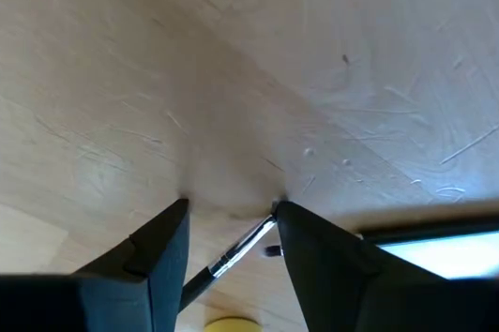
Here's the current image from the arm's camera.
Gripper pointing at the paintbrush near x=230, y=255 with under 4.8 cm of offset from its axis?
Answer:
Yes.
